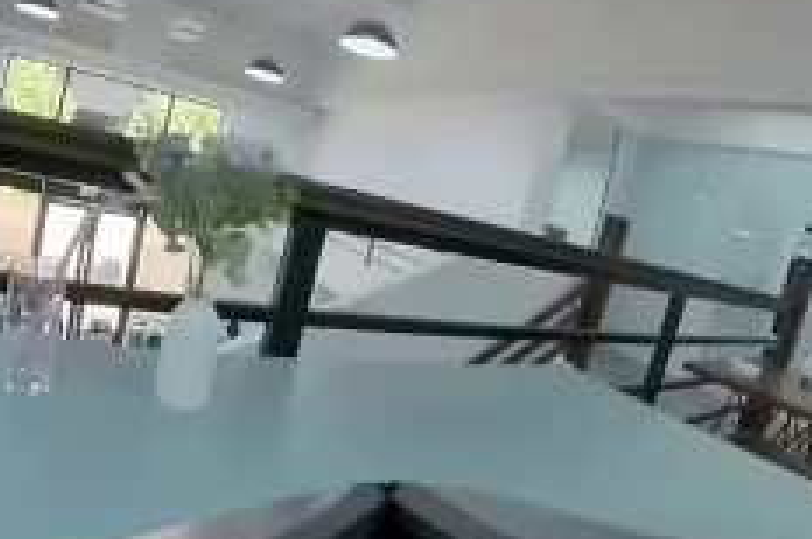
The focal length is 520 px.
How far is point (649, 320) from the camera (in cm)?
438.9
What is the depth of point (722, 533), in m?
0.489
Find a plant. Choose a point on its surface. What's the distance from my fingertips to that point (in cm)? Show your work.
Where the fingertips would meet: pixel (419, 463), depth ≈ 11.0 cm
Plant: pixel (218, 194), depth ≈ 55.0 cm
Ahead = object depth − fingertip depth = 55.0 − 11.0 = 44.0 cm
Right of the fingertips ≈ -18.5 cm
Down from the fingertips ≈ -8.3 cm
Total distance = √(ahead² + right² + down²) = √(44.0² + (-18.5)² + (-8.3)²) = 48.4 cm
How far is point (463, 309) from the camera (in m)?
2.913
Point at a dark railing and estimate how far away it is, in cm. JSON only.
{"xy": [78, 148], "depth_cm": 63.4}
